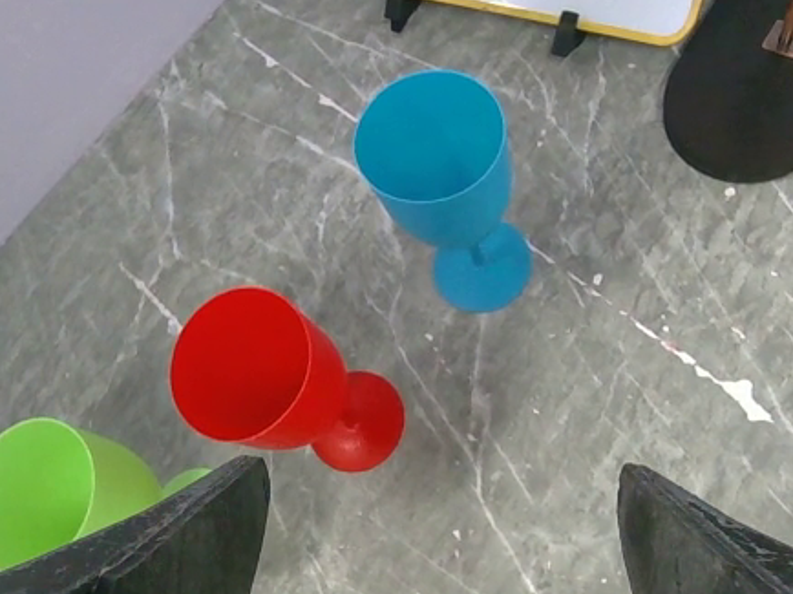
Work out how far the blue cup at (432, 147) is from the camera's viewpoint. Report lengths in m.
0.440 meters
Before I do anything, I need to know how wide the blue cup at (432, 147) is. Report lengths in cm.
7.2 centimeters
